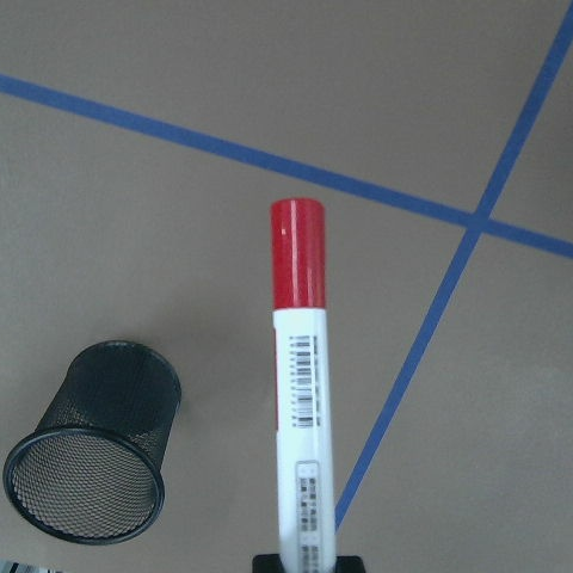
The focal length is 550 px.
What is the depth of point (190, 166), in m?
0.333
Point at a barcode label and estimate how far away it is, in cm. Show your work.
Position in the image: (303, 358)
Endpoints: (303, 335), (305, 427)
Size in the image = √((305 - 303)² + (427 - 335)²) = 92 px
Real size ≈ 2.3 cm
Depth = focal length · real size / size in the image = 550 · 2.3 / 92 = 13.8 cm
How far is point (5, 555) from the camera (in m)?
0.499
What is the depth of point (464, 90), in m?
0.312
